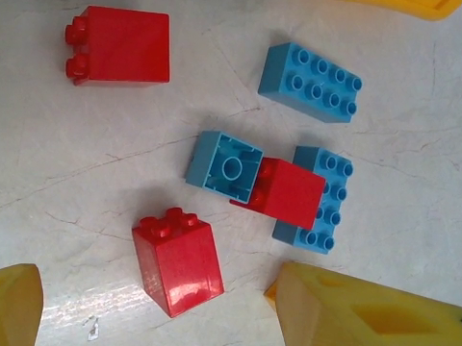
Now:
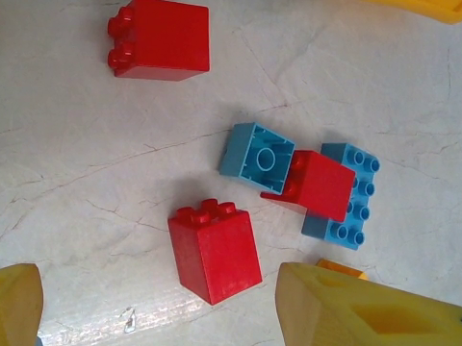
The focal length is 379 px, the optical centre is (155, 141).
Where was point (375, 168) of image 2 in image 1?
[348, 173]
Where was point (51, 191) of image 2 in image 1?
[8, 205]
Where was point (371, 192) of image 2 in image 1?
[343, 197]
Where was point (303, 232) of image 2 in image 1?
[274, 236]
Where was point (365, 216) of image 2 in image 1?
[335, 221]
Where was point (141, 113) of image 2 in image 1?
[102, 123]
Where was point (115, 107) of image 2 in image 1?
[74, 117]
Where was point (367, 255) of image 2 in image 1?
[340, 256]
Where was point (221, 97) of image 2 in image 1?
[189, 102]
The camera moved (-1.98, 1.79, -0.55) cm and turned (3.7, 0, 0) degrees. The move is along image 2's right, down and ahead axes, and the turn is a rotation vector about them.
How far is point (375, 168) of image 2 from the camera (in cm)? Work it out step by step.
Match in image 1: (348, 173)
Lens distortion: small
Without the rotation = (348, 173) rotated by (-3.7, 0, 0) degrees = (349, 198)
Disparity in y = 198 - 168 = 30 px
Pixels from centre = 198 - 141 = 57 px
Depth = (focal length · move down - pixels from centre · move ahead) / disparity = (379 · 1.79 - 57 · (-0.55)) / 30 = (678.41 - (-31.35)) / 30 = 709.76 / 30 = 23.7 cm
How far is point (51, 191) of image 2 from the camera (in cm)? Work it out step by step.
Match in image 1: (8, 205)
Lens distortion: small
Without the rotation = (8, 205) rotated by (-3.7, 0, 0) degrees = (6, 230)
Disparity in x = 6 - 51 = -45 px
Pixels from centre = 6 - 155 = -149 px
Depth = (focal length · move right - pixels from centre · move ahead) / disparity = (379 · (-1.98) - (-149) · (-0.55)) / (-45) = (-750.42 - 81.95) / (-45) = -832.37 / (-45) = 18.5 cm
